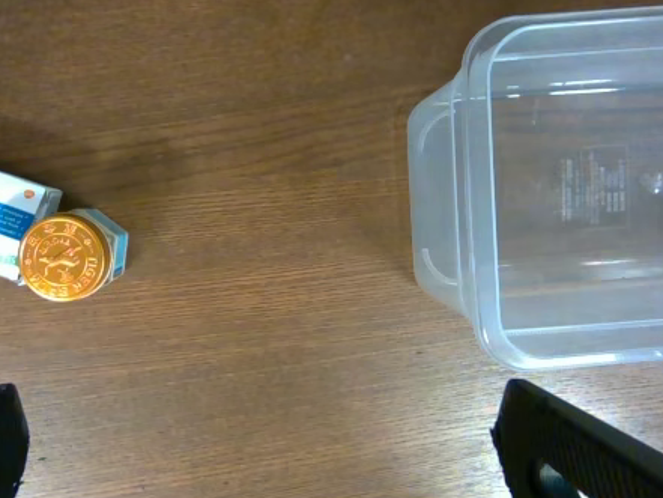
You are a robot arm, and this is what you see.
whats the distance gripper tips -> the container near [576, 139]
(Unit: inches)
10.8

